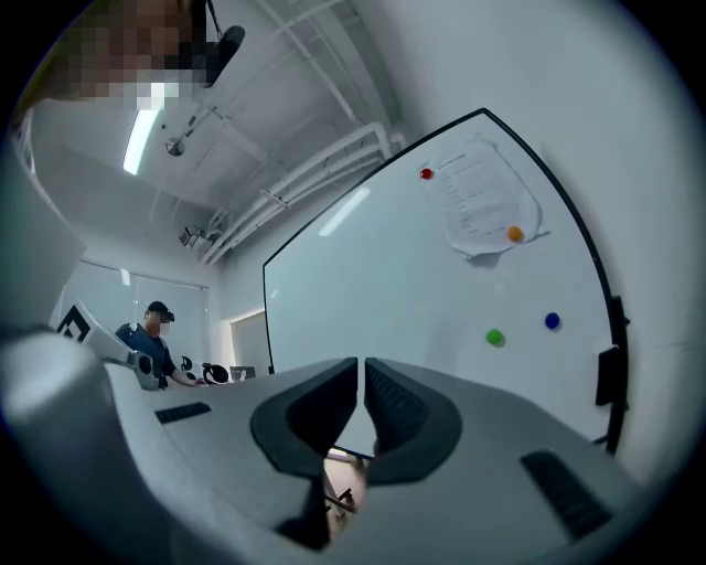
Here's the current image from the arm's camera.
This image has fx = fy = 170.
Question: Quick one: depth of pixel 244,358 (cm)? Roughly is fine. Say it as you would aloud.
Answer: Two hundred thirteen centimetres.

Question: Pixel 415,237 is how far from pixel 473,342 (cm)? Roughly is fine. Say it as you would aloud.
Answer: Twenty-seven centimetres.

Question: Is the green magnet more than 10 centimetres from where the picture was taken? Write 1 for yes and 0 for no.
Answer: 1

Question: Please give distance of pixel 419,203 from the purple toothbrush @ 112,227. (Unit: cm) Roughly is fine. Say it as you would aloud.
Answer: Can't see any purple toothbrush.

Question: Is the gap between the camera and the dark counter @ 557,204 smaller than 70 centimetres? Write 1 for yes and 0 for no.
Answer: No dark counter in view.

